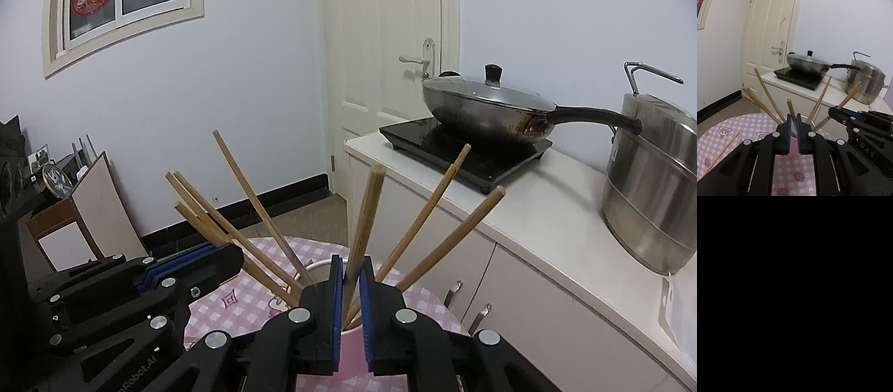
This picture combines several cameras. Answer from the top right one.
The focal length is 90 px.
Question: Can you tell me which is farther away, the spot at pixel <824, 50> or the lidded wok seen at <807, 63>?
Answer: spot at pixel <824, 50>

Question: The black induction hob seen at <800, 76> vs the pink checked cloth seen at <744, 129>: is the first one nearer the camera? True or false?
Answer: false

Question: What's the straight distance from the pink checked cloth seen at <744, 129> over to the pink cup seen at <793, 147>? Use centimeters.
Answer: 19.6

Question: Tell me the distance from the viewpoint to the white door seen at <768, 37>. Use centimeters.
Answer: 92.4

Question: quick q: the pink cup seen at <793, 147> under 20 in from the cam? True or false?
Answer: true

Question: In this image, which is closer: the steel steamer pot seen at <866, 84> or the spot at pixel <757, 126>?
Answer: spot at pixel <757, 126>

